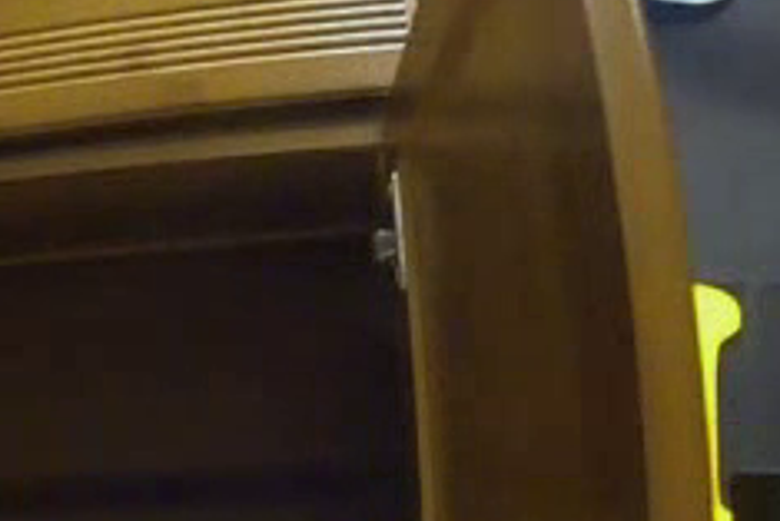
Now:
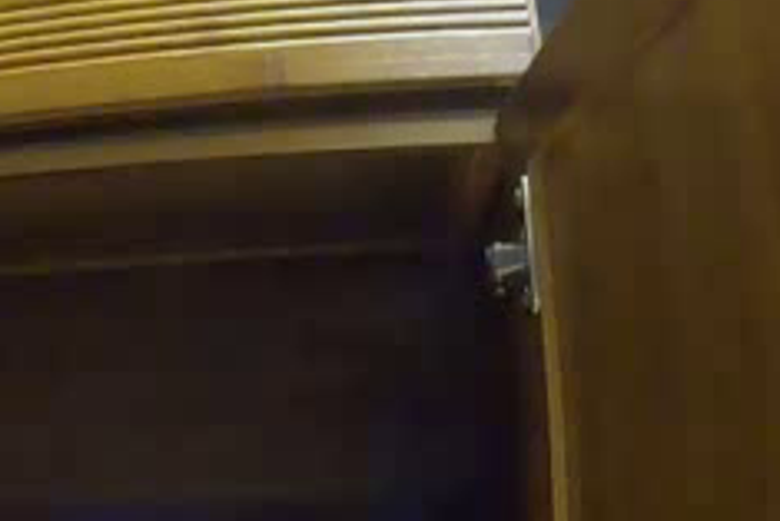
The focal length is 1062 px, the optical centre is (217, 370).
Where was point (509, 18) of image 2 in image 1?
[392, 35]
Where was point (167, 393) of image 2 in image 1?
[144, 371]
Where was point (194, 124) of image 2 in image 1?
[128, 137]
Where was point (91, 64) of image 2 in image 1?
[40, 89]
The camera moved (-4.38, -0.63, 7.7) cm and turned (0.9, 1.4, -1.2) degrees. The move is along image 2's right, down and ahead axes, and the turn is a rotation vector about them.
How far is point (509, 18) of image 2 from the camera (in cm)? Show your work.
Same point in image 1: (392, 35)
Lens distortion: too large to triangulate
Depth: about 39.8 cm
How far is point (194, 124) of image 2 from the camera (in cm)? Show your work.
Same point in image 1: (128, 137)
Lens distortion: too large to triangulate
Depth: about 42.8 cm
